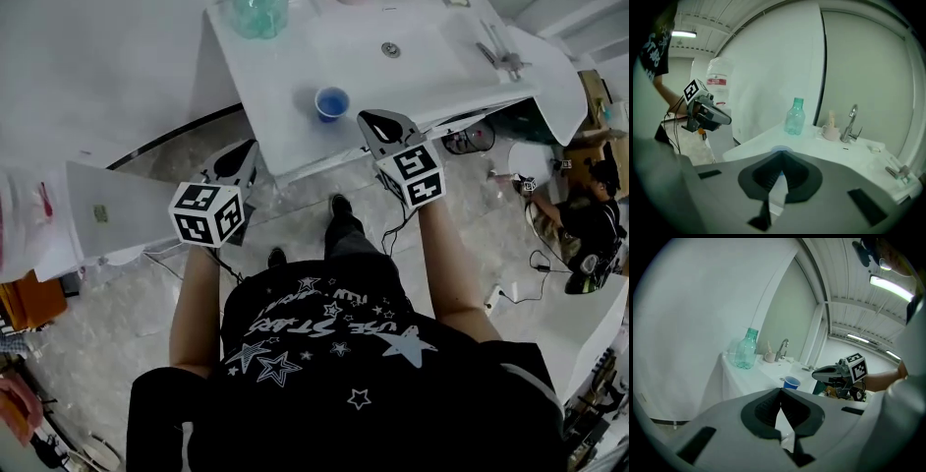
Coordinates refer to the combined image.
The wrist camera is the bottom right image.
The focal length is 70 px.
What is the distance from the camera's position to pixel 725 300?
28.2 centimetres

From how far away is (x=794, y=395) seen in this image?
0.083 meters

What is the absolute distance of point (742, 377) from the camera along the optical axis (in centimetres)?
29.7

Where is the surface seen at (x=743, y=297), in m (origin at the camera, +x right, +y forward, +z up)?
(-0.238, 0.351, 0.379)

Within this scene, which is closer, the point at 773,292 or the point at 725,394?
the point at 725,394

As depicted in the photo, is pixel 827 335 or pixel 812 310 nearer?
pixel 812 310

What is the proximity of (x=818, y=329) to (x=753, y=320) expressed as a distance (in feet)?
6.125

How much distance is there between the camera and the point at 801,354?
1874mm

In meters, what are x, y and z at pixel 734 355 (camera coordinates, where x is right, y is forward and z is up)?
(-0.303, 0.419, -0.005)

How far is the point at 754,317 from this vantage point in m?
0.466

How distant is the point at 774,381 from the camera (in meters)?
0.370

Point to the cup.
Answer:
(791, 383)

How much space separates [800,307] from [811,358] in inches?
80.20

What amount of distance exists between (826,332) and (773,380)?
11.309ft

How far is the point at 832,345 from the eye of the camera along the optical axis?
343.6 centimetres

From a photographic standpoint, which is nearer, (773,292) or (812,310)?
(773,292)

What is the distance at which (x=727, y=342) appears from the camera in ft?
1.275

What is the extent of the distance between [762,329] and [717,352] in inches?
18.81
